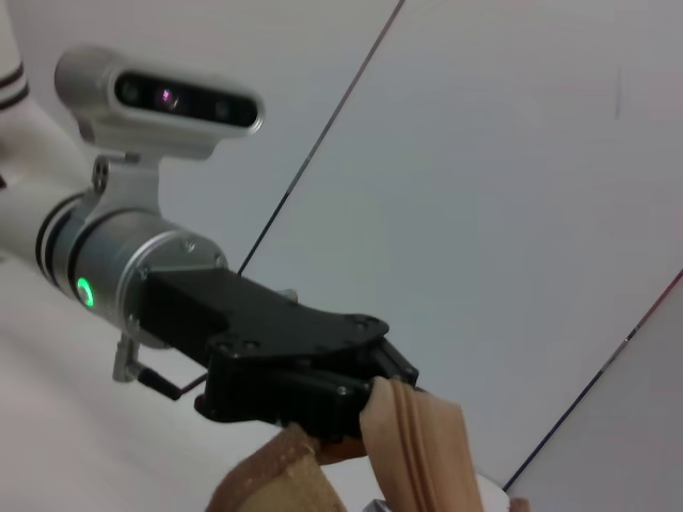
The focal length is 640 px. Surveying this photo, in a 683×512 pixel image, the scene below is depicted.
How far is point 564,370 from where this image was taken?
76.0 centimetres

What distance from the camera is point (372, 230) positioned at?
0.72 metres

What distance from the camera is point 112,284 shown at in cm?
29.0

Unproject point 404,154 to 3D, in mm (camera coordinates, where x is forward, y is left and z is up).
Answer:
(700, -61, 112)

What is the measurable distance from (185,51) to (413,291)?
1.179 ft

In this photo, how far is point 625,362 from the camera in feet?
2.43

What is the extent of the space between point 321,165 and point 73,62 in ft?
1.38

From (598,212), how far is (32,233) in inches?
22.78

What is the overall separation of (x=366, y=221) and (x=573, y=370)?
300 mm

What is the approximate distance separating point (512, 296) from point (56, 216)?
0.54m

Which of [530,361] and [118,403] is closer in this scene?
[118,403]

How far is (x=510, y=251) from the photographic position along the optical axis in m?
0.72

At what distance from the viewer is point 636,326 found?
0.74 metres

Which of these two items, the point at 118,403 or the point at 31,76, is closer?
the point at 118,403

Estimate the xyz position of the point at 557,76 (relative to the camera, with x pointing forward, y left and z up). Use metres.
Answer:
(0.672, -0.215, 0.187)

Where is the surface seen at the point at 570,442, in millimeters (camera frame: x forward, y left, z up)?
(747, -254, -212)

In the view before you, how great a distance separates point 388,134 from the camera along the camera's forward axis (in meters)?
0.69

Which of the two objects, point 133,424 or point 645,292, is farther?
point 645,292

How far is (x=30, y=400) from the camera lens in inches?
18.78

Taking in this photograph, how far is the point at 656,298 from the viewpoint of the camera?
732 mm

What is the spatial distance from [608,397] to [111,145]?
62.1 centimetres
